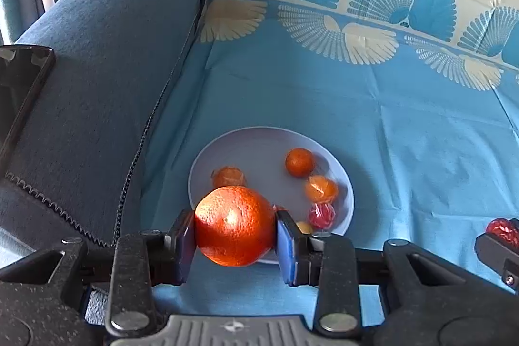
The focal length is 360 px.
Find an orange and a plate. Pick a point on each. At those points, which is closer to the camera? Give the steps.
Orange: at (235, 221), depth ~ 12.9 cm
Plate: at (259, 150), depth ~ 45.7 cm
Comparison: 12.9 < 45.7
Closer: orange
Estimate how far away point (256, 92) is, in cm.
55.0
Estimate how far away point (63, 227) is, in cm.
24.6
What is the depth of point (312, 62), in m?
0.625
